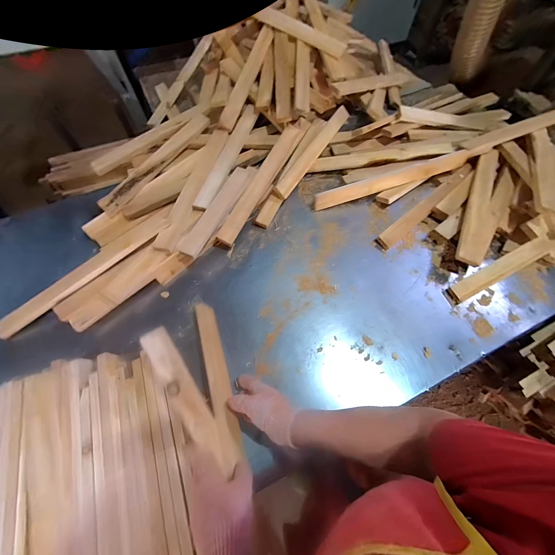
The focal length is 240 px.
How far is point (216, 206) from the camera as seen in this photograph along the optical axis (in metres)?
0.749

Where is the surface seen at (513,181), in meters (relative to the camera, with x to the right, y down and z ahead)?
(0.795, -0.324, 0.819)

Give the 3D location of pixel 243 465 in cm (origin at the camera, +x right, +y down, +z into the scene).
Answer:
(-6.0, 33.0, 42.5)

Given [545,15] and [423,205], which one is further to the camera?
[545,15]

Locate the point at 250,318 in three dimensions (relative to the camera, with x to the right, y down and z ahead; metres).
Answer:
(-0.073, 0.108, 0.647)

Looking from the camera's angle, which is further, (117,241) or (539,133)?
(539,133)

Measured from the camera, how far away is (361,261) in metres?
0.728

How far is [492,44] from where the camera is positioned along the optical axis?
1240mm

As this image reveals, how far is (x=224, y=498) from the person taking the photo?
1.213 feet

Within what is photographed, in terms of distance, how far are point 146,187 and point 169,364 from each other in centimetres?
60.4

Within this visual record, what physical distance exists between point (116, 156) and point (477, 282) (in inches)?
48.24

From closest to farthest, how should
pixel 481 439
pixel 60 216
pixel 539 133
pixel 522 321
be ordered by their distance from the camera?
pixel 481 439
pixel 522 321
pixel 60 216
pixel 539 133

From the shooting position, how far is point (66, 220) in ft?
2.535

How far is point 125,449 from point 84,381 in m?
0.184

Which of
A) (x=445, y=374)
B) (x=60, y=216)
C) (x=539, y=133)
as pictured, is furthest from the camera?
(x=539, y=133)

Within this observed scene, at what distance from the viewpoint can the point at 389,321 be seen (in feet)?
2.125

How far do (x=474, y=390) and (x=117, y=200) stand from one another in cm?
179.0

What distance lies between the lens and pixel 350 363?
1.967 feet

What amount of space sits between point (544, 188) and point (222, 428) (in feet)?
3.543

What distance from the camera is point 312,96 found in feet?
3.098

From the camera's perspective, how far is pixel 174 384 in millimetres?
417

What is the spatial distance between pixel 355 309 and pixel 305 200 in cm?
41.3

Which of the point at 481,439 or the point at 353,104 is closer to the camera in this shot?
the point at 481,439
